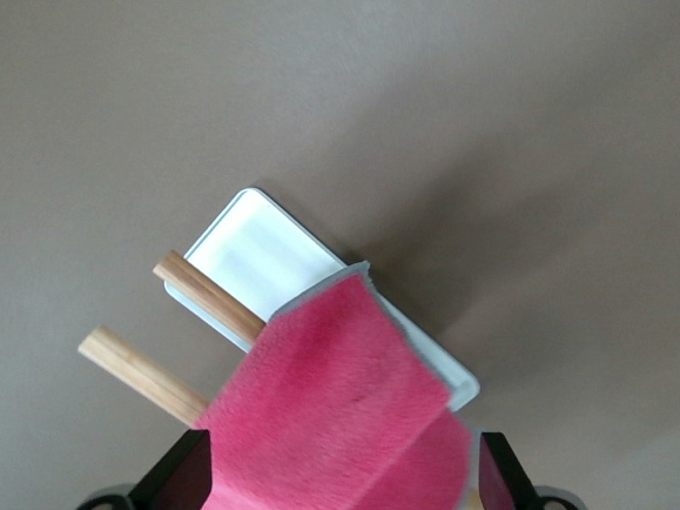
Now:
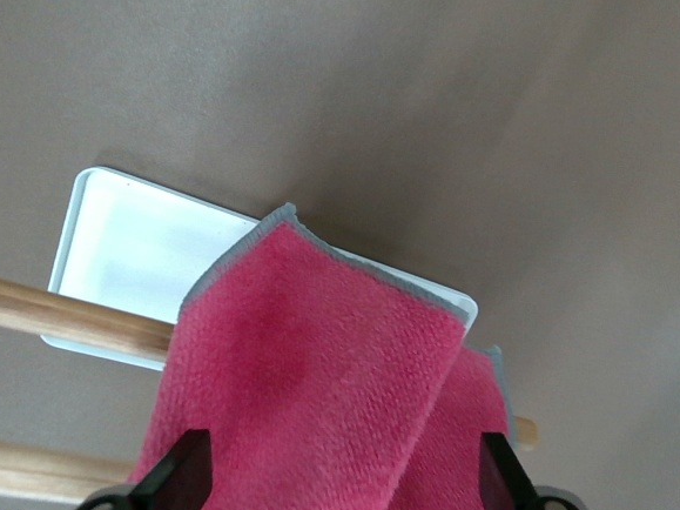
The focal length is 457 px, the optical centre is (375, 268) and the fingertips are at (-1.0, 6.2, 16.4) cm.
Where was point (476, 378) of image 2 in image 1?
[455, 446]
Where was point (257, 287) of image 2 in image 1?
[323, 317]
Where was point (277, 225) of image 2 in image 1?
[352, 274]
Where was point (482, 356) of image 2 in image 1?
[467, 430]
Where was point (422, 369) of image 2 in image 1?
[413, 417]
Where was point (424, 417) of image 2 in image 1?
[403, 449]
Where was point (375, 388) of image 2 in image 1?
[377, 418]
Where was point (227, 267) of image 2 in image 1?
[309, 298]
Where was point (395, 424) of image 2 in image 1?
[383, 447]
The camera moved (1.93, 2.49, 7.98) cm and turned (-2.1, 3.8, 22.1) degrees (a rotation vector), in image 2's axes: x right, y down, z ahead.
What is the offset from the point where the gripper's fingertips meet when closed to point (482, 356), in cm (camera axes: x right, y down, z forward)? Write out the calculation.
Same point in image 1: (467, 430)
Lens distortion: small, but the parallax is too slight for a reliable depth
Estimated depth ≈ 21.7 cm
Right of the camera = (x − centre x) × depth / focal length = (482 − 375) × 21.7 / 457 = 5.1 cm
Down from the camera = (y − centre y) × depth / focal length = (356 − 268) × 21.7 / 457 = 4.2 cm
Offset = (right, down, depth) − fingertips = (5.1, 4.2, 21.7) − (-1.0, 6.2, 16.4) = (6.1, -2.0, 5.3) cm
Between the fingers? no
